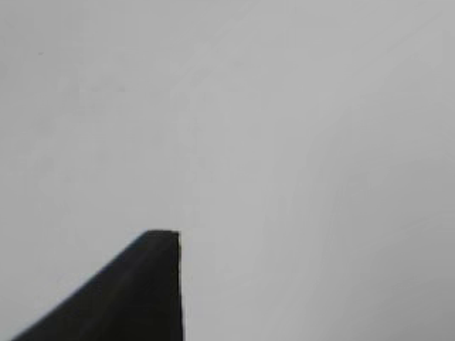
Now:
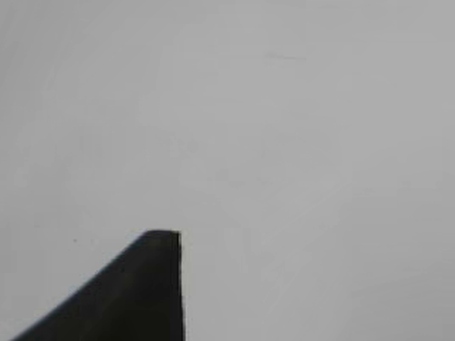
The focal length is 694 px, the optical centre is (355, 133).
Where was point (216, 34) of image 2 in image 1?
out of view
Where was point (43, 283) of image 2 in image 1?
[19, 94]
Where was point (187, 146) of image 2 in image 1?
out of view
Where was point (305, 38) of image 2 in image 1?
out of view
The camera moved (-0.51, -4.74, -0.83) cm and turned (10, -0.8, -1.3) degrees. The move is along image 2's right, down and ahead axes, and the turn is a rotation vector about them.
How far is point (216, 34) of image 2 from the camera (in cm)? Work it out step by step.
Same point in image 1: out of view, so can't triangulate
Depth ≈ 61.6 cm
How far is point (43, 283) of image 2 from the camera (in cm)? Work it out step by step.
Same point in image 1: (19, 94)
Lens distortion: small
With the camera's turn undone = (19, 94) rotated by (-10, 0.8, 1.3) degrees = (29, 208)
Parallax in y = 208 - 283 = -75 px
Pixels from centre = 208 - 133 = 75 px
Depth = (focal length * move down - pixels from centre * move ahead) / parallax = (694 * (-4.74) - 75 * (-0.83)) / (-75) = (-3289.56 - (-62.25)) / (-75) = -3227.31 / (-75) = 43.0 cm
